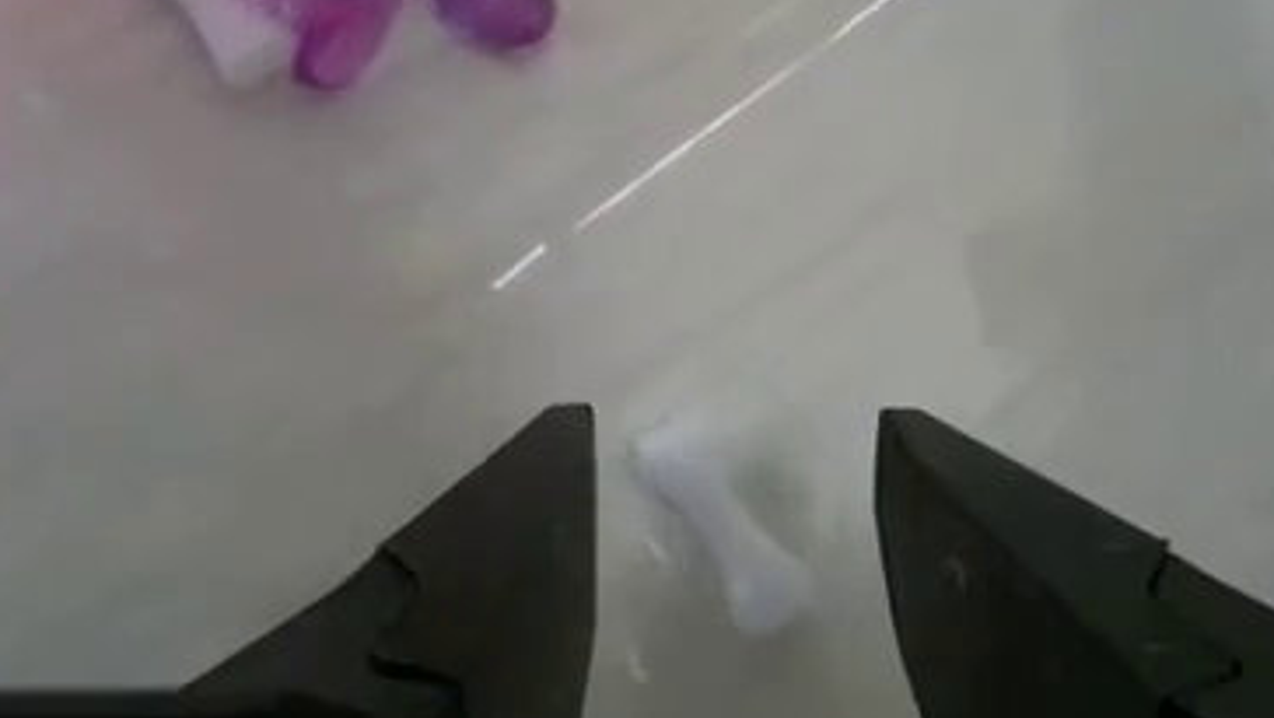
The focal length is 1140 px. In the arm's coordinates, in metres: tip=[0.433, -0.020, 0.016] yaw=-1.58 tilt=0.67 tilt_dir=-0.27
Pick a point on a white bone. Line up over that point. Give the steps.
White bone: at (677, 464)
Going straight down, the gripper lands at: (697, 476)
Offset right in the image ≈ -0.002 m
Offset up in the image ≈ 0.002 m
Image right, in the arm's axes = (cos(yaw), sin(yaw)) = (cos(-1.58), sin(-1.58)) = (-0.009, -1.000)
Image up, in the arm's axes = (-sin(yaw), cos(yaw)) = (1.000, -0.009)
Move = offset right × image right + offset up × image up = -0.002 × (-0.009, -1.000) + 0.002 × (1.000, -0.009) = (0.002, 0.002) m
Target = tip + move = (0.433, -0.020) + (0.002, 0.002) = (0.435, -0.018) m
Distance to move = √(0.002² + 0.002²) = 0.003 m
Lined up before the move (within 0.02 m)? 0.003 < 0.02, so yes
